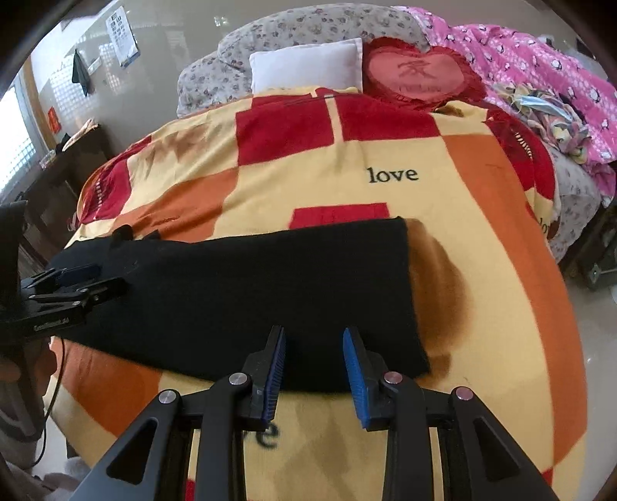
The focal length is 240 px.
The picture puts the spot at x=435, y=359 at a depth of 119 mm.
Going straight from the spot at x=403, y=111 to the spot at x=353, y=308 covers 263 mm.
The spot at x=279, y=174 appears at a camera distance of 254 mm.
